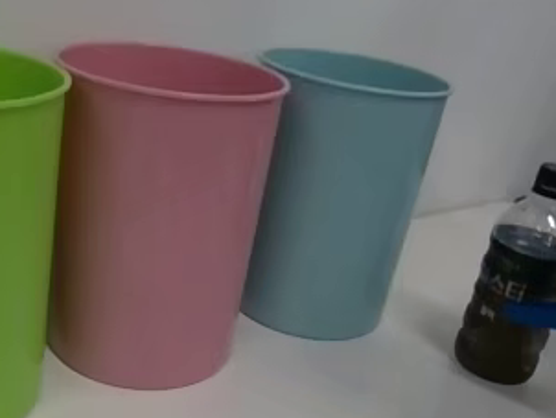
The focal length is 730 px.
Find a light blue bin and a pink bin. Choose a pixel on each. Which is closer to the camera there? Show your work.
Light blue bin: pixel (350, 157), depth ~ 55.2 cm
Pink bin: pixel (161, 186), depth ~ 45.1 cm
Comparison: 45.1 < 55.2
Closer: pink bin
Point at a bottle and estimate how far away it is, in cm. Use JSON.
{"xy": [534, 247], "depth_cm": 56.0}
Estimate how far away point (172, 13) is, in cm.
58.8
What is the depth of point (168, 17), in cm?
58.7
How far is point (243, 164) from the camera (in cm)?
47.1
